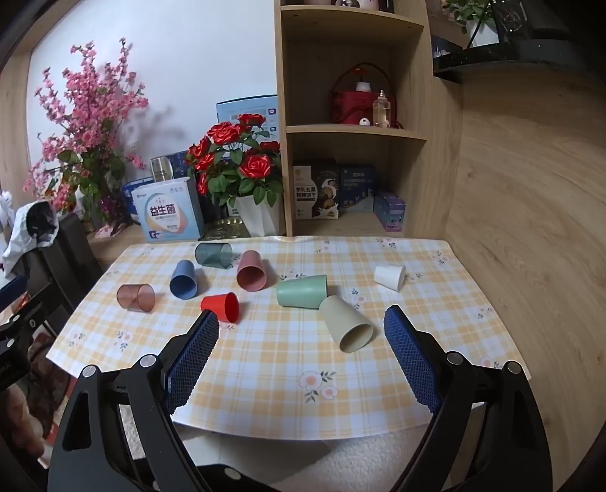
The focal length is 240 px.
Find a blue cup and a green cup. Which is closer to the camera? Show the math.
Blue cup: at (183, 280), depth ~ 55.9 cm
Green cup: at (303, 291), depth ~ 47.6 cm
Depths: 47.6 < 55.9
Answer: green cup
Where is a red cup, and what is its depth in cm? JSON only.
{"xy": [222, 307], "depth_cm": 44.1}
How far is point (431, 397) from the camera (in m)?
0.060
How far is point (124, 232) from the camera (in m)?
0.977
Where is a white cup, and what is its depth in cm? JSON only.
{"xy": [390, 277], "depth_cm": 51.9}
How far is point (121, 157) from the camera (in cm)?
87.0
